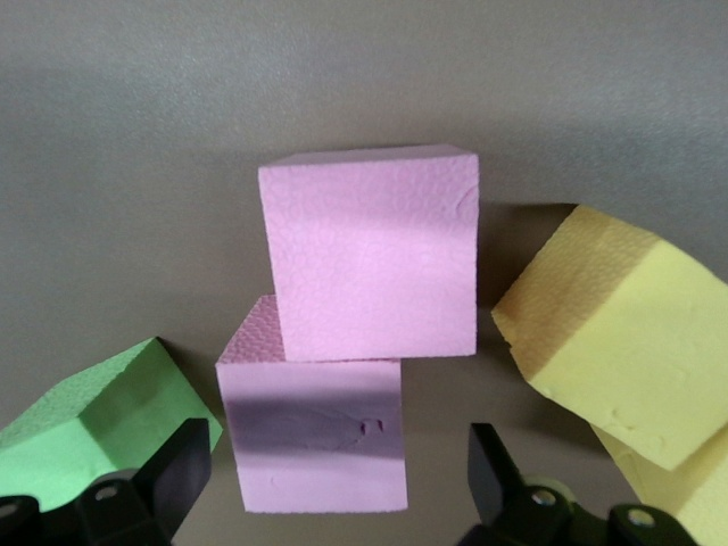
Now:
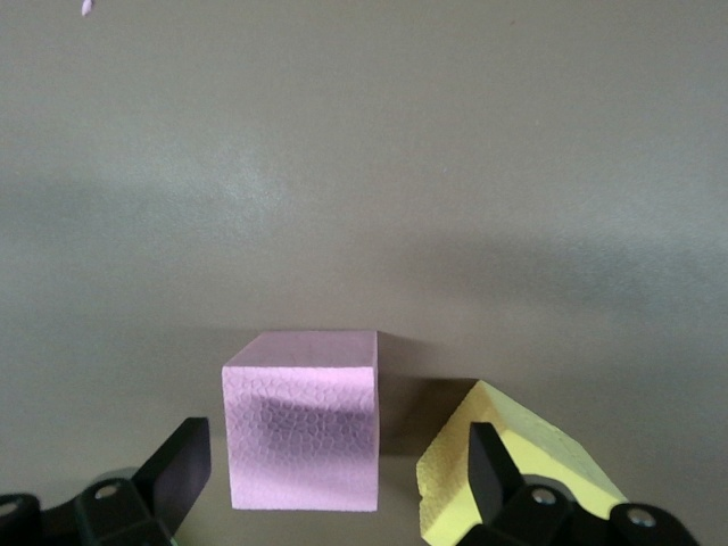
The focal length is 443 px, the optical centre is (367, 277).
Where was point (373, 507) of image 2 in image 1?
[470, 348]
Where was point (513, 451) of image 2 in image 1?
[663, 270]
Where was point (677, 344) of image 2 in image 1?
out of view
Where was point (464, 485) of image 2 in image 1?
[590, 316]
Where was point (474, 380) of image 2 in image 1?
[573, 205]
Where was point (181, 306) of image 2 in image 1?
[188, 116]
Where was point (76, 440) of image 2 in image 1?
[77, 296]
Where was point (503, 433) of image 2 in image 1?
[652, 247]
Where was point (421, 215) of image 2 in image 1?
out of view
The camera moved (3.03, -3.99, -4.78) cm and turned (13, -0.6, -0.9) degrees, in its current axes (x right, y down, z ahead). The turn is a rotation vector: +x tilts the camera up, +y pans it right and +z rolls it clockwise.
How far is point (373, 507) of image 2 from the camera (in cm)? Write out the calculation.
Match in image 1: (470, 348)
Lens distortion: small
With the camera's turn undone = (470, 348) rotated by (-13, 0.6, 0.9) degrees = (480, 459)
Parallax in x = 480 - 373 = 107 px
Pixels from centre = 480 - 367 = 113 px
Depth = (focal length * move right - pixels from centre * move ahead) / parallax = (443 * 3.03 - 113 * (-4.78)) / 107 = (1342.29 - (-540.14)) / 107 = 1882.43 / 107 = 17.6 cm
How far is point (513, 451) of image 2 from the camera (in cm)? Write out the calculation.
Match in image 1: (663, 270)
Lens distortion: small
With the camera's turn undone = (663, 270) rotated by (-13, 0.6, 0.9) degrees = (676, 377)
Parallax in x = 676 - 513 = 163 px
Pixels from centre = 676 - 367 = 309 px
Depth = (focal length * move right - pixels from centre * move ahead) / parallax = (443 * 3.03 - 309 * (-4.78)) / 163 = (1342.29 - (-1477.02)) / 163 = 2819.31 / 163 = 17.3 cm
